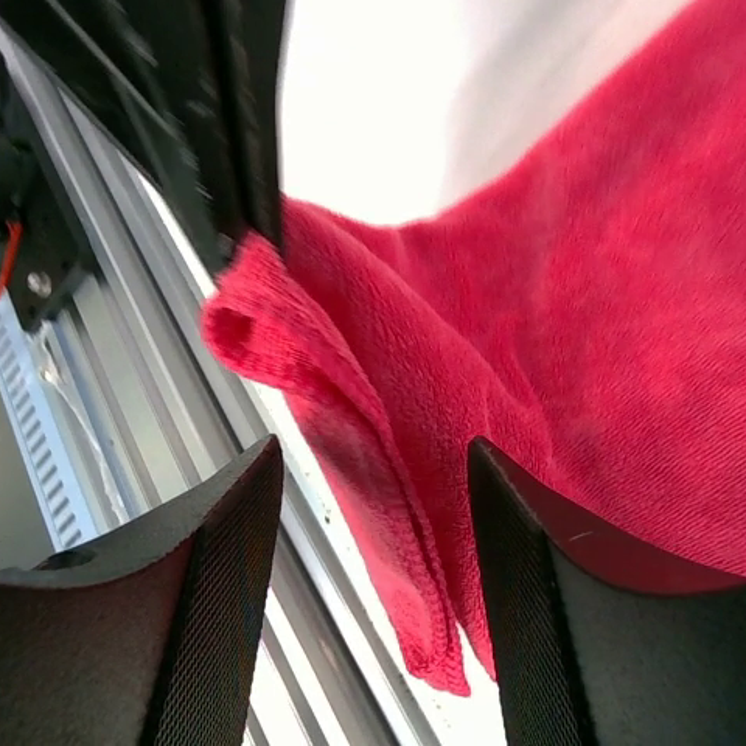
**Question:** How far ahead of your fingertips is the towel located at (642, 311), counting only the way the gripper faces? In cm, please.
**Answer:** roughly 5.4 centimetres

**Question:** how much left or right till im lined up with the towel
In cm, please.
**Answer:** right 8.7 centimetres

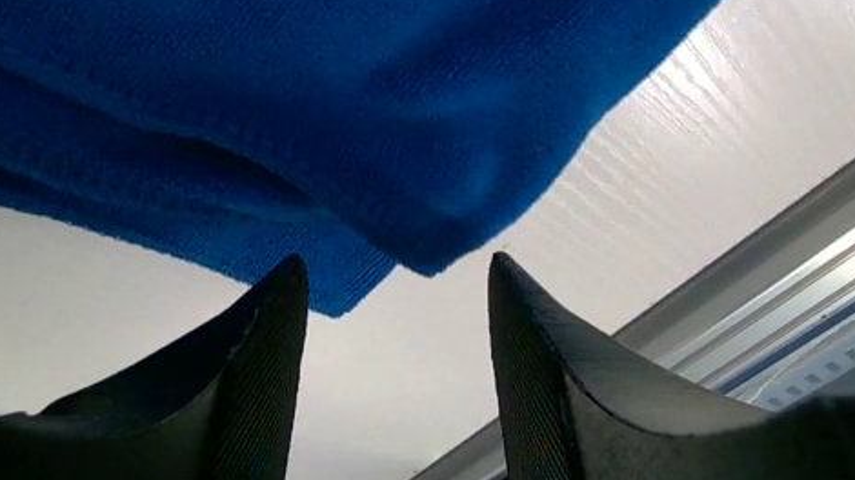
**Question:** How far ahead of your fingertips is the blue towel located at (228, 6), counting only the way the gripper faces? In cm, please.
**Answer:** roughly 1.4 centimetres

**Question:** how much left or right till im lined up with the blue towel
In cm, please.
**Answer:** left 2.7 centimetres

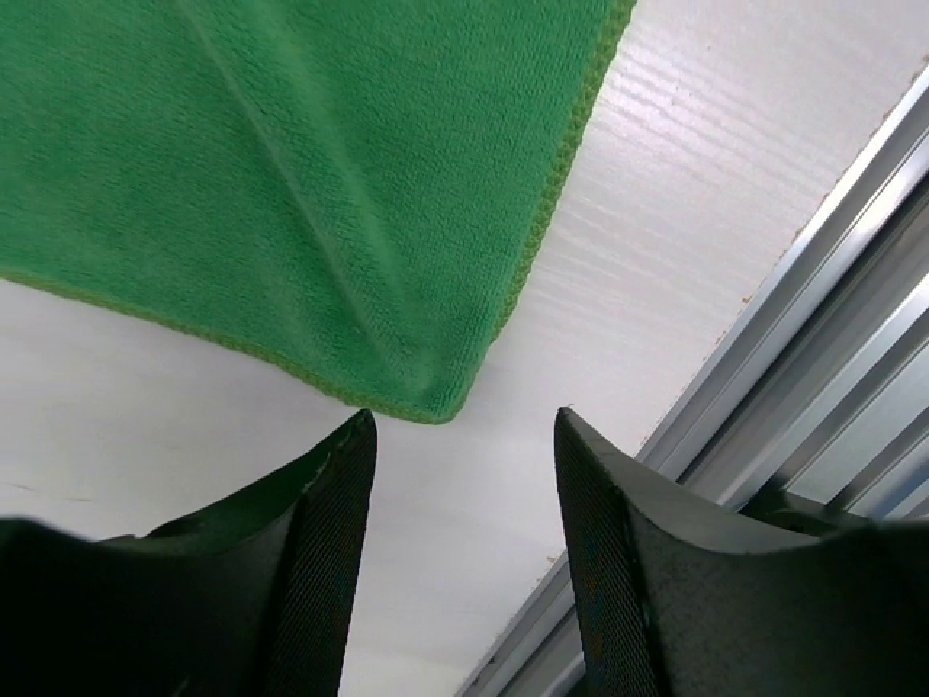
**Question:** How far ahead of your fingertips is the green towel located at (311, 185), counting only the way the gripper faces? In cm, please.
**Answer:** roughly 4.3 centimetres

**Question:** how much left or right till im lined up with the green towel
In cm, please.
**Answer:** left 3.7 centimetres

